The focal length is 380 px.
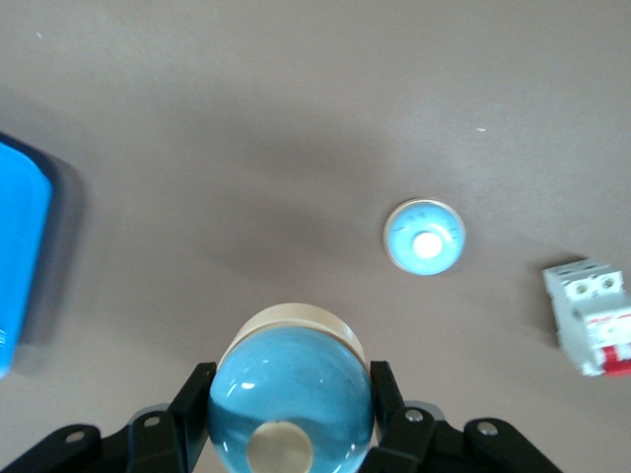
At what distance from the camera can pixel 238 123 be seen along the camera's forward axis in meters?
0.335

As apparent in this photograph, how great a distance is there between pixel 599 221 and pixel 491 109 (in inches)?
4.86

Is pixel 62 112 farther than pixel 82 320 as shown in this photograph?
No

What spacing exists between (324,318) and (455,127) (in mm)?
227

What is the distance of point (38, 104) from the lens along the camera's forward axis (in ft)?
1.202

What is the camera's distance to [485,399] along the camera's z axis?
0.347 metres

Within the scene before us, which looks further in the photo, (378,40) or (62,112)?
(62,112)

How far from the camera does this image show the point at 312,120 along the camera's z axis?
324mm

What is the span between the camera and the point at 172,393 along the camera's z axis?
0.410 meters

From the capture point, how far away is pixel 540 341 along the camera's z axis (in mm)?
327

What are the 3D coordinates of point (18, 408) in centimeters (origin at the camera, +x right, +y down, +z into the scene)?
(-36.1, 20.6, 45.6)

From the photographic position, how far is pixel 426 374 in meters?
0.353

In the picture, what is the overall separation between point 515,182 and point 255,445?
0.926 feet

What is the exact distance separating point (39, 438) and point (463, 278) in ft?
1.720

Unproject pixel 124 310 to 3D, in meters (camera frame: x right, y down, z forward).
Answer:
(-0.203, 0.077, 0.399)

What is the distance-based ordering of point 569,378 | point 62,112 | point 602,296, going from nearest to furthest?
point 602,296, point 569,378, point 62,112

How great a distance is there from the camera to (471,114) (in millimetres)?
300

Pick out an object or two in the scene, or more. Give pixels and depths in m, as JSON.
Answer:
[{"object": "white circuit breaker", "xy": [592, 315], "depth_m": 0.256}, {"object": "glossy blue bell", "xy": [291, 389], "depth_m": 0.116}]
